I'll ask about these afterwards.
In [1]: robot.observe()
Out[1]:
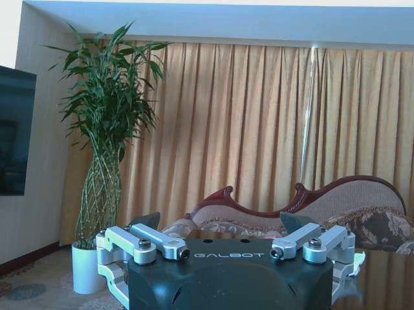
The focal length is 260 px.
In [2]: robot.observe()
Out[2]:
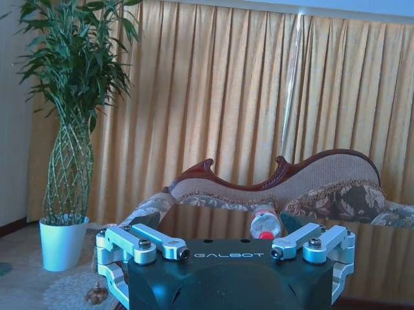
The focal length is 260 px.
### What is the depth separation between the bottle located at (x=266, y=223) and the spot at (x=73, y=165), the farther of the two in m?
1.30 meters

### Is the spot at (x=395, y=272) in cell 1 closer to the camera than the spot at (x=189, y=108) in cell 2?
yes

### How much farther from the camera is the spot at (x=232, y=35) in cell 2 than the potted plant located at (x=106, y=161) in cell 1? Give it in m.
0.44 meters

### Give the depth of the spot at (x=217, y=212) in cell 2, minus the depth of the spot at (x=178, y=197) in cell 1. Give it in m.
-1.88 meters

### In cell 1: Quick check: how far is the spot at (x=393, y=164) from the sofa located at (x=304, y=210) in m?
1.21 meters

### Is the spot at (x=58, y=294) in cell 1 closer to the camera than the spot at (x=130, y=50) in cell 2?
yes

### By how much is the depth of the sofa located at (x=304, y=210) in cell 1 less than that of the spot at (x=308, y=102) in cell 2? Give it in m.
0.52 meters

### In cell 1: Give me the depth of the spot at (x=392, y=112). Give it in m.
2.52 meters

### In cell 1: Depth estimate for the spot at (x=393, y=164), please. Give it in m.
2.48 meters

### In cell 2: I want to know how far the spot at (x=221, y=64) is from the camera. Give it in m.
2.49 meters

